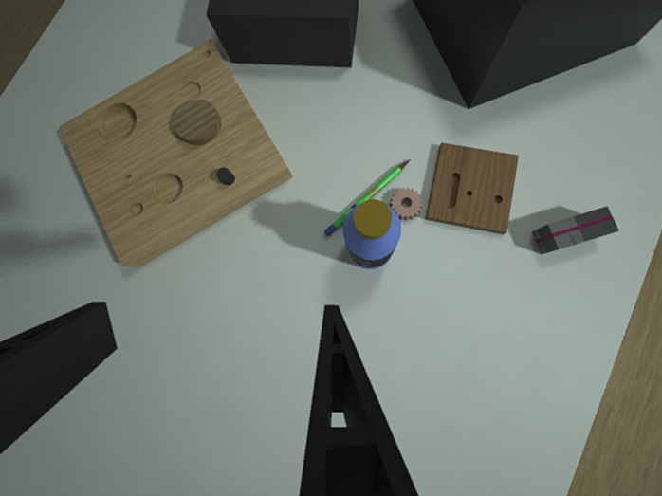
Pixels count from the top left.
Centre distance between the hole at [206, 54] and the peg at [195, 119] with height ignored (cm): 9.6
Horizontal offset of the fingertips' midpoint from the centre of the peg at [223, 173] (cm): 18.9
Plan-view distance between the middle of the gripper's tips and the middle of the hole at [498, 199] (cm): 22.9
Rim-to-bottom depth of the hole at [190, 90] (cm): 0.4
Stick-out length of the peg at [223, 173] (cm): 1.4
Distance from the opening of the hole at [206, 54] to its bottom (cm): 0.4
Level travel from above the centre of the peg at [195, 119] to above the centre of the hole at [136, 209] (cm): 12.4
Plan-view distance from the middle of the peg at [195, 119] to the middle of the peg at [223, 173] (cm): 8.0
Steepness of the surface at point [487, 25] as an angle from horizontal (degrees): 90
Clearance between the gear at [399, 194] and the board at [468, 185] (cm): 0.7
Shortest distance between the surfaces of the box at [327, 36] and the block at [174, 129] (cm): 0.9
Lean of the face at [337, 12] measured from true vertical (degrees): 88
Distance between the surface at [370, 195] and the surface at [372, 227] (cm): 12.9
